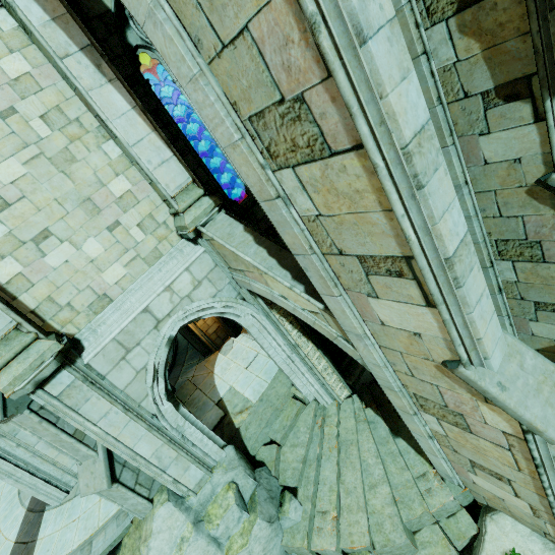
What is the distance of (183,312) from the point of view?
281 inches

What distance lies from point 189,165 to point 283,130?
457 centimetres

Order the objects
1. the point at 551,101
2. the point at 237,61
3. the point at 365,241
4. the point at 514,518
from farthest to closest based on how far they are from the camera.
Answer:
the point at 514,518 → the point at 551,101 → the point at 365,241 → the point at 237,61

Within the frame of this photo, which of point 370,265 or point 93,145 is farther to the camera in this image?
point 93,145

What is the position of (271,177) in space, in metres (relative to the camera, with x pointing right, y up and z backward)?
(-0.07, 1.22, -3.86)

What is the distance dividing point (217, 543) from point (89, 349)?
5204 mm

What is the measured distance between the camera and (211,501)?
7828 millimetres

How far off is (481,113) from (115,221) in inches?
287

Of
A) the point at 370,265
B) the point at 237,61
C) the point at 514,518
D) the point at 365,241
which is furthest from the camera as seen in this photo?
the point at 514,518

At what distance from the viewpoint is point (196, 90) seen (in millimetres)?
3516

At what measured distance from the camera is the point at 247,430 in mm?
10122

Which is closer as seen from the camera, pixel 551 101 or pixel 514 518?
pixel 551 101

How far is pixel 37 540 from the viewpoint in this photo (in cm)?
1173

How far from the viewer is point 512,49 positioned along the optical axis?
16.4ft

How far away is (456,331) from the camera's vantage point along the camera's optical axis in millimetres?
3967

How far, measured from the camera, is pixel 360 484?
8.59m

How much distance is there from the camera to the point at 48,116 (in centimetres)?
566

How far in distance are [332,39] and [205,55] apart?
149cm

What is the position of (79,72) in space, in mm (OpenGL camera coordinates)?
(-3498, 3628, -5449)

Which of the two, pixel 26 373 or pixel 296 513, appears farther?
pixel 296 513

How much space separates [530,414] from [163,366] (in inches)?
249

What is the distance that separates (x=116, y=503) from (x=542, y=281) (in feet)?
35.7

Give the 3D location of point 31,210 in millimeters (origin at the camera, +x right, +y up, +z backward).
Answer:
(-4468, 1217, -5675)
